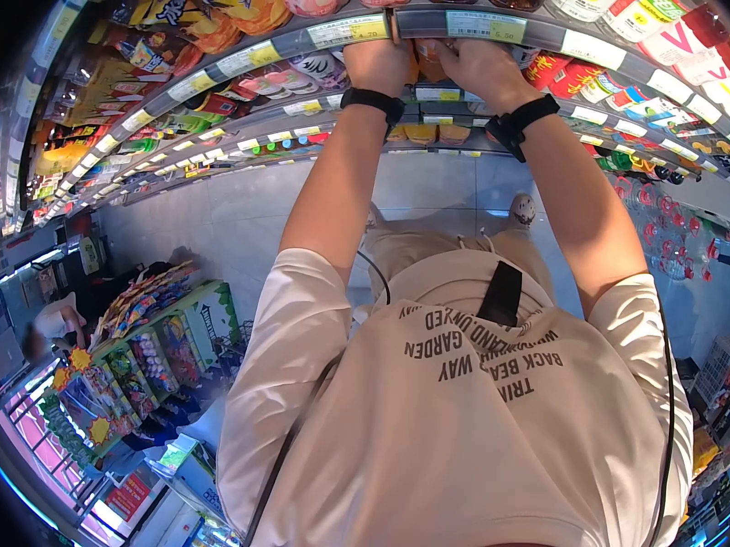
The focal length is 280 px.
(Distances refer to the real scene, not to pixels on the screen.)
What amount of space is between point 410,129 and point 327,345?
88.5 cm

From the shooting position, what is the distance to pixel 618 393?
140mm

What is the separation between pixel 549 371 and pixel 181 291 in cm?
188.6

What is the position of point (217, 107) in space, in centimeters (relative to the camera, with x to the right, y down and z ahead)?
(-31.1, -34.4, 44.7)

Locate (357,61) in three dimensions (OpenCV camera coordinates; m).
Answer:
(-0.014, -0.259, 0.270)

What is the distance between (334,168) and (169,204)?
1.95 meters

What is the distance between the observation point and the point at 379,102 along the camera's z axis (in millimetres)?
287

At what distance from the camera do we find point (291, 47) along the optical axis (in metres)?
0.24

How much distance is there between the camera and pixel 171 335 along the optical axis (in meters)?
1.27

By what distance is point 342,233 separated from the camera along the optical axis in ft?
1.01

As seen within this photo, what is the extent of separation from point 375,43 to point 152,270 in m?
1.79

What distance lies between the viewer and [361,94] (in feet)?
0.93

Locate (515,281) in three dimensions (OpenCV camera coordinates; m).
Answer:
(0.199, 0.009, 0.335)

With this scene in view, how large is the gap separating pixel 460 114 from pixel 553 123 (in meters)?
0.55

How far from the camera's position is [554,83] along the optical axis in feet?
1.08

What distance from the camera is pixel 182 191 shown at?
1552 millimetres

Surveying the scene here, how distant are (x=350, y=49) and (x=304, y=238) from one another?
24.7 cm

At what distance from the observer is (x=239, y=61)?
0.817 feet
